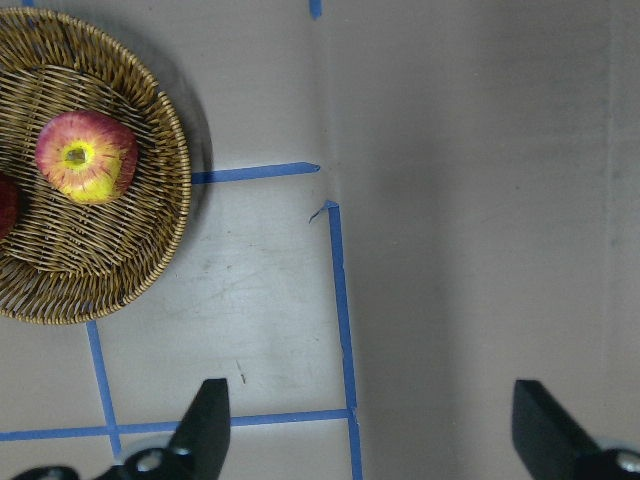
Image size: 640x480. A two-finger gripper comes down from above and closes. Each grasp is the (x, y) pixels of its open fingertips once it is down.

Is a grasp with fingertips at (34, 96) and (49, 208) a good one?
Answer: No

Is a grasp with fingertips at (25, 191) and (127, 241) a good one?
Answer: No

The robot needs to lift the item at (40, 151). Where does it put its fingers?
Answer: [[81, 98], [100, 214]]

